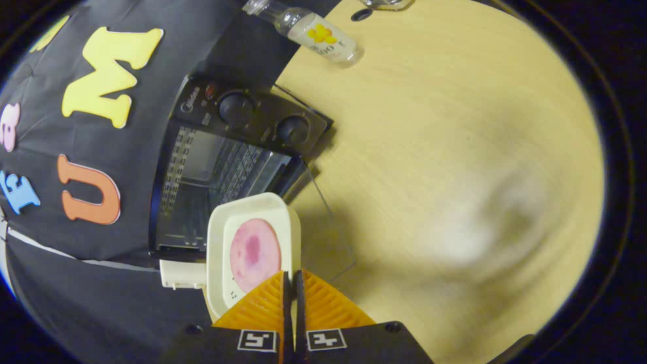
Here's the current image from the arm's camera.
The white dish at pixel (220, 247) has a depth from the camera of twenty-two centimetres.
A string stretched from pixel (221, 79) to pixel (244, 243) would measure nineteen centimetres.
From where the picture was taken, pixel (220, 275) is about twenty-one centimetres away.
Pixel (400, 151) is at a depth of twenty-two centimetres.
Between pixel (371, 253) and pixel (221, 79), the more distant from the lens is pixel (371, 253).
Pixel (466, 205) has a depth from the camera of sixteen centimetres.
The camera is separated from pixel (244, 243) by nineteen centimetres.
